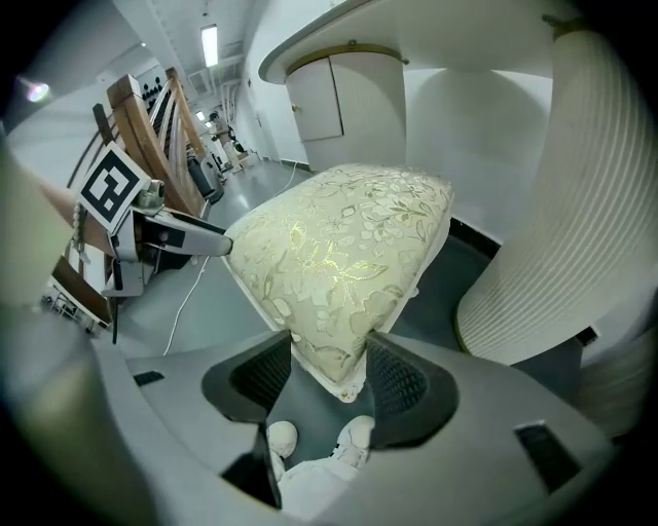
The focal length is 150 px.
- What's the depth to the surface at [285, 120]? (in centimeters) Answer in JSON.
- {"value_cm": 160}
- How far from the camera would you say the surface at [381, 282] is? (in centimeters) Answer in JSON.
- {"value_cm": 10}
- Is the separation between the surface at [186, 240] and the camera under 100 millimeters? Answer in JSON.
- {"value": false}
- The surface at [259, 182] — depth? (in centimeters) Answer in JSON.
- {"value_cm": 201}
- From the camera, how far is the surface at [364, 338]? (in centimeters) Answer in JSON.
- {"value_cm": 9}
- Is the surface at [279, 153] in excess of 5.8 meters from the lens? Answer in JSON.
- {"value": false}
